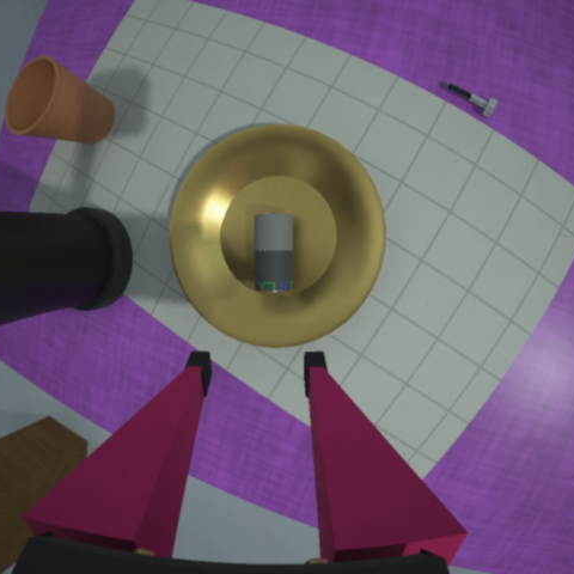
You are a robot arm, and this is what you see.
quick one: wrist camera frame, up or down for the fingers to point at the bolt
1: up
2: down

1

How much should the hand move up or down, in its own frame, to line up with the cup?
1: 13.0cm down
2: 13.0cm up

2

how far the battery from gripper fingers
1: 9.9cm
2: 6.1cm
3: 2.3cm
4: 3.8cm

1

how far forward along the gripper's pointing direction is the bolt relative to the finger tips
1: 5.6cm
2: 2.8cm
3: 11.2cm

3

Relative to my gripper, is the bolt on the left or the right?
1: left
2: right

2

